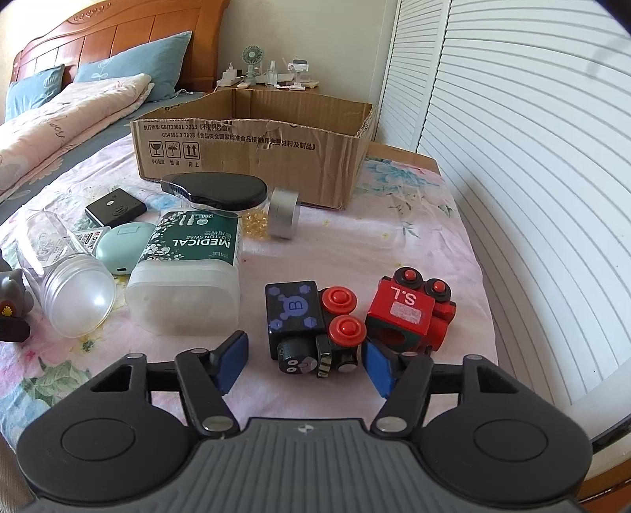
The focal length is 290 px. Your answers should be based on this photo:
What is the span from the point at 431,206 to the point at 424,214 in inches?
1.19

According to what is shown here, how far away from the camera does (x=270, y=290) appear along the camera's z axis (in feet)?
0.536

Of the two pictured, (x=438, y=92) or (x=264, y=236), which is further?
(x=438, y=92)

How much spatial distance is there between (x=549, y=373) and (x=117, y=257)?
44.7 centimetres

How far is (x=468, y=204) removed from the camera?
0.481 metres

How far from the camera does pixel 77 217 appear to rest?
24.6 centimetres

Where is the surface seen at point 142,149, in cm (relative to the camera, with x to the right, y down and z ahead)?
(-18.5, -13.7, 27.5)

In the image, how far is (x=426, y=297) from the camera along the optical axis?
0.547 feet

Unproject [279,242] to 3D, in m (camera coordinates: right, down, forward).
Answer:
(-0.022, -0.023, 0.236)

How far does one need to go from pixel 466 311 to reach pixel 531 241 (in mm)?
223

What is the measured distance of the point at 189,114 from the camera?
350 mm

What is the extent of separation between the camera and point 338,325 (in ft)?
0.484

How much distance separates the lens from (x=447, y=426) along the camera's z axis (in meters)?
0.053

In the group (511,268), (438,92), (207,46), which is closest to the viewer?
(511,268)

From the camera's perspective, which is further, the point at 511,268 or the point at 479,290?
the point at 511,268

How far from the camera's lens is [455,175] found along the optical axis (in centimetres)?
53.0

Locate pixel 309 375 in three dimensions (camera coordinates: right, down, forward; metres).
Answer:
(0.002, 0.057, 0.155)

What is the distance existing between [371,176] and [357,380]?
27.1 cm

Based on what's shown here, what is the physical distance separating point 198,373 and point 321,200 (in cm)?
21.9

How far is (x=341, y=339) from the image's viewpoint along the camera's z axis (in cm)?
14.2

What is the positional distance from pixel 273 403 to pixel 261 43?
1.591m

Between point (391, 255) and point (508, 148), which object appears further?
point (508, 148)

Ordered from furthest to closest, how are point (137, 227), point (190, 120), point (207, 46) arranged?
point (207, 46)
point (190, 120)
point (137, 227)
